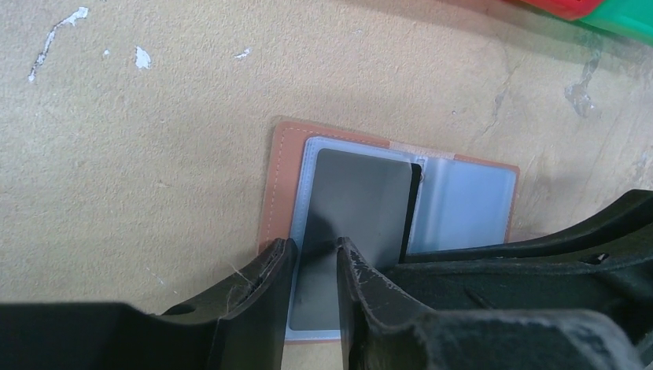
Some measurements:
Input: How much farther off is the point at [621, 45] than the point at [438, 301]?
Output: 0.107 m
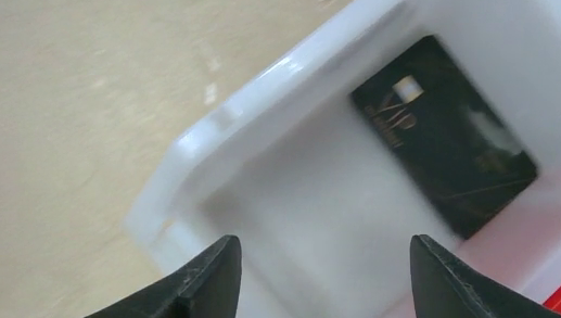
Input: How much farther off is the point at [293, 114] than the point at [186, 177]?
Output: 0.074 m
